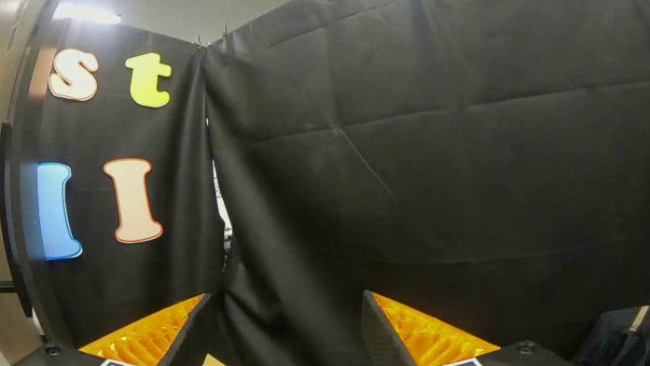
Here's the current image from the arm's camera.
[request] Tell me the distance from the camera to pixel (249,219). Answer in mm. Leave out the unit.
[reply] 1000
[request] Quick one: pixel (214,253) nearer the lens than pixel (84,155)?
[reply] nope
[request] Please tell me the depth of pixel (309,11) as seen from the camera. Answer in mm. Leave out the unit.
[reply] 837
[request] i need the depth for pixel (199,131)
Answer in mm. Leave out the unit.
[reply] 1126
[request] Tell me: pixel (230,161) or pixel (454,166), which is nearer the camera?
[reply] pixel (454,166)
[request] Based on this photo, what's the distance between pixel (84,155) and pixel (249,219), in mm? Leave out the unit.
[reply] 622
[request] Judging from the image, how far is pixel (214,253) from pixel (309,11), in mm? Leave out the unit.
[reply] 1070
[request] Tell me the distance between pixel (454,166) and pixel (230,161). Answer in mm. Leave out the unit.
[reply] 795
